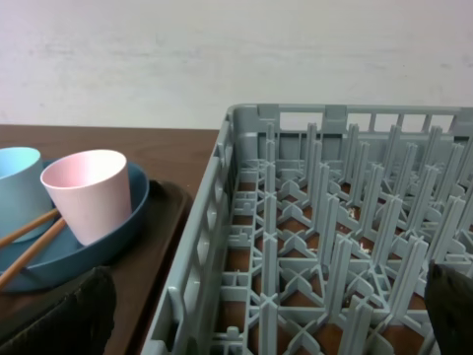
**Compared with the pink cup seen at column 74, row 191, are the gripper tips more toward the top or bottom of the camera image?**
bottom

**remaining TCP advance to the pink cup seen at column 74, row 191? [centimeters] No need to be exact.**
18

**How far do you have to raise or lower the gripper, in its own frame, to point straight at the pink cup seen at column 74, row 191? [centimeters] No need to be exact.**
down by 6

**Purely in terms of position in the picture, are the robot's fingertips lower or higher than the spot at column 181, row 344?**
higher

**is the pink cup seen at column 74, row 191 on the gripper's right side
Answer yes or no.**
no

